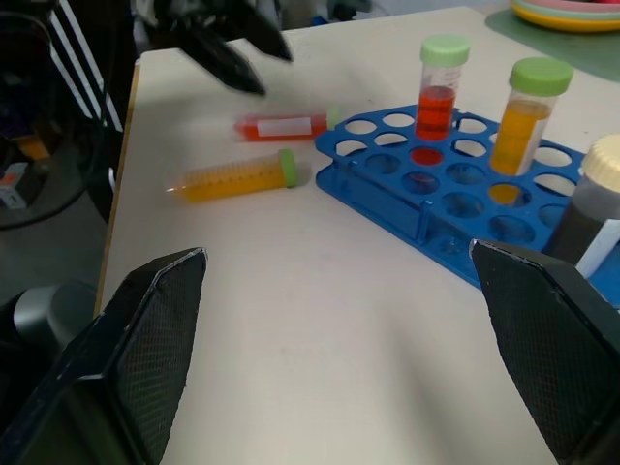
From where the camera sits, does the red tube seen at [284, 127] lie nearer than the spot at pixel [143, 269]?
Nope

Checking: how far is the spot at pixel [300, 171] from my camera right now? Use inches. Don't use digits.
Fourteen inches

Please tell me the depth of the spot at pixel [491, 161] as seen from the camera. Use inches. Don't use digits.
Eleven inches

